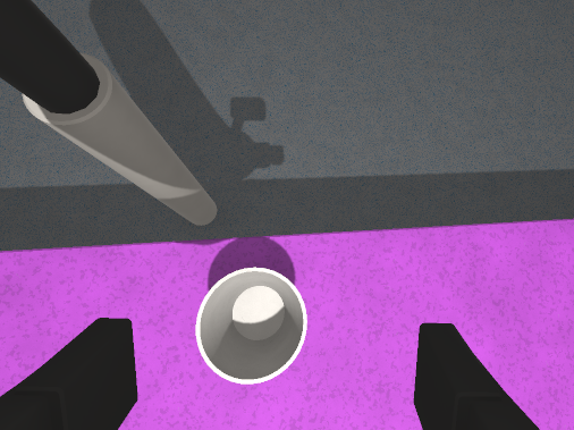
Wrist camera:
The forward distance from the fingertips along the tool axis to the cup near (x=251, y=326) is 23.9 cm.
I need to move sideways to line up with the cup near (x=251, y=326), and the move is 5.9 cm left.
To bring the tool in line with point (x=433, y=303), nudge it right.
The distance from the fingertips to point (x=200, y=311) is 19.6 cm.
